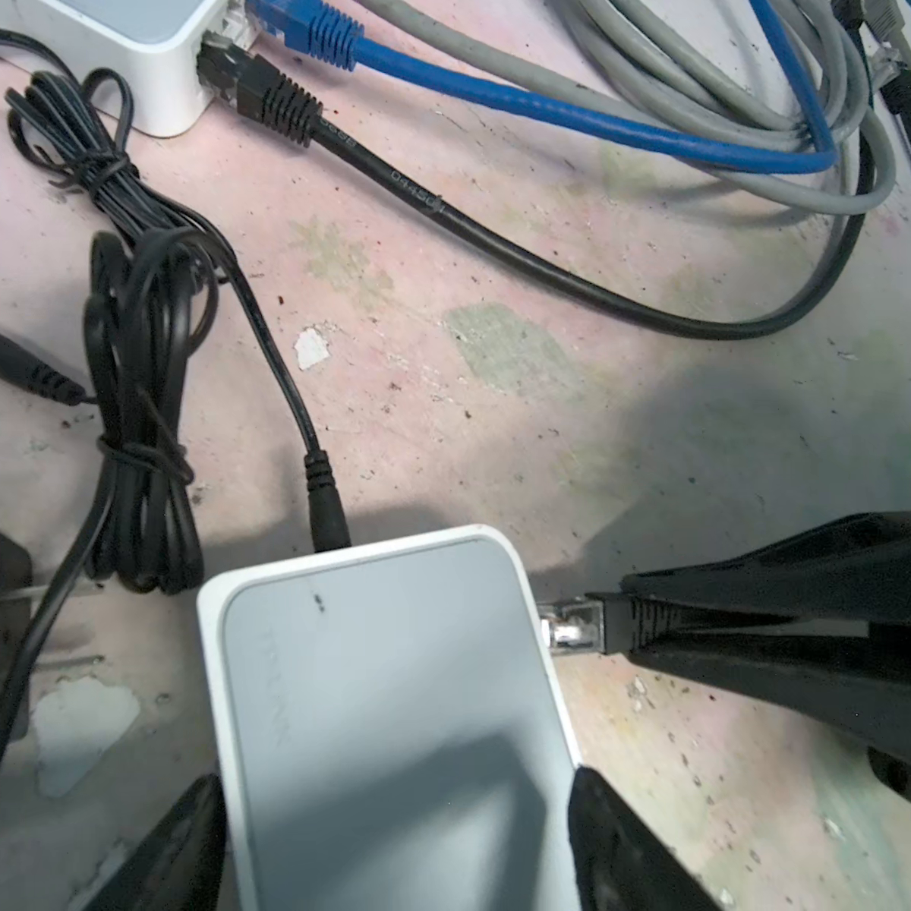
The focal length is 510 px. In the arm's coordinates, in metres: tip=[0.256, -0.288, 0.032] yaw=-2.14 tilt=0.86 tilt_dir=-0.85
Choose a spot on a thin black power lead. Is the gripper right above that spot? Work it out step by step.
Thin black power lead: at (327, 513)
Going straight down, the gripper lands at: (389, 794)
Offset right in the picture ≈ -0.011 m
Offset up in the picture ≈ 0.053 m
Picture right, in the arm's axes = (cos(yaw), sin(yaw)) = (cos(-2.14), sin(-2.14)) = (-0.539, -0.842)
Picture up, in the arm's axes = (-sin(yaw), cos(yaw)) = (0.842, -0.539)
Move = offset right × picture right + offset up × picture up = -0.011 × (-0.539, -0.842) + 0.053 × (0.842, -0.539) = (0.051, -0.019) m
Target = tip + move = (0.256, -0.288) + (0.051, -0.019) = (0.307, -0.307) m
Distance to move = √(0.051² + (-0.019)²) = 0.054 m
Lined up (within 0.02 m)? 0.054 ≥ 0.02, so no
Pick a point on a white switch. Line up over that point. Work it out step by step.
White switch: at (378, 693)
Going straight down, the gripper lands at: (389, 794)
Offset right in the picture ≈ -0.002 m
Offset up in the picture ≈ 0.016 m
Picture right, in the arm's axes = (cos(yaw), sin(yaw)) = (cos(-2.14), sin(-2.14)) = (-0.539, -0.842)
Picture up, in the arm's axes = (-sin(yaw), cos(yaw)) = (0.842, -0.539)
Move = offset right × picture right + offset up × picture up = -0.002 × (-0.539, -0.842) + 0.016 × (0.842, -0.539) = (0.015, -0.007) m
Target = tip + move = (0.256, -0.288) + (0.015, -0.007) = (0.271, -0.295) m
Distance to move = √(0.015² + (-0.007)²) = 0.017 m
Lined up already (within 0.02 m)? 0.017 < 0.02, so yes
